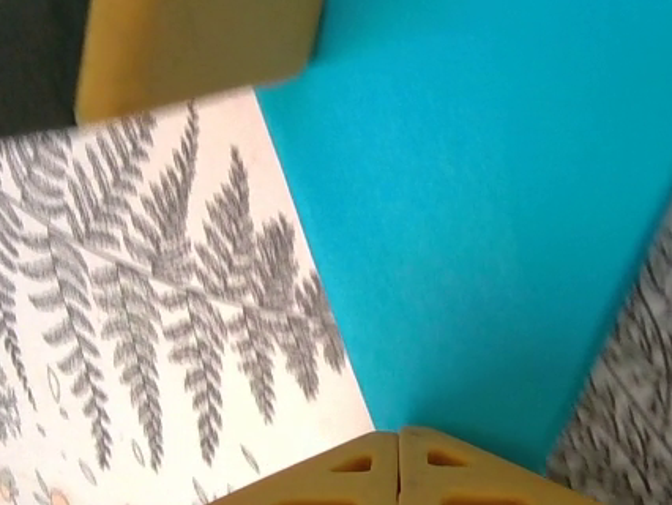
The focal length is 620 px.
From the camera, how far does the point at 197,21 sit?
0.223 feet

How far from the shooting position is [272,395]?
11.2cm

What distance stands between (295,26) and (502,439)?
64 mm

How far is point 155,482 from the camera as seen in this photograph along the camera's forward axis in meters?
0.138

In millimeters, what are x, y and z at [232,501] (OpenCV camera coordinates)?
(-12, 28, 73)

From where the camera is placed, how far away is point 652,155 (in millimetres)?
67

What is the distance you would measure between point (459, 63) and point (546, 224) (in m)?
0.024

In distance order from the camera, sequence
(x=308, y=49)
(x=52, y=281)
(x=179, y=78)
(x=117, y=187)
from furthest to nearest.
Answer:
(x=52, y=281), (x=117, y=187), (x=308, y=49), (x=179, y=78)

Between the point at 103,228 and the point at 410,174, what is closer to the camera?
the point at 410,174

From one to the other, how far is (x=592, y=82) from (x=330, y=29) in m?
0.039

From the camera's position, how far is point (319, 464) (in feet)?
0.266

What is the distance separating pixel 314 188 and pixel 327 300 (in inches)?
0.71

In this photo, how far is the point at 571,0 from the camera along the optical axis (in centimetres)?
6.9

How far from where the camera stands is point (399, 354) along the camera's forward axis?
0.304ft

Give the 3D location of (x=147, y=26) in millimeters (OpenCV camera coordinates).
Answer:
(-18, -22, 62)

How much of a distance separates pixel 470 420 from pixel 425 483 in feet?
0.054

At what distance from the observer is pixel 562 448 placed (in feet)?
0.264

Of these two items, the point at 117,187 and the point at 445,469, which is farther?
the point at 117,187

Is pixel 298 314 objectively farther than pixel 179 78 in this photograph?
Yes

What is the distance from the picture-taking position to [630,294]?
7.2 centimetres

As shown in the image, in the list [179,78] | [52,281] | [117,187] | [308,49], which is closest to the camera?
[179,78]

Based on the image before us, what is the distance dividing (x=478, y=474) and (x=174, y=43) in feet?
0.199

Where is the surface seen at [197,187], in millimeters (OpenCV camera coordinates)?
(-25, -12, 115)
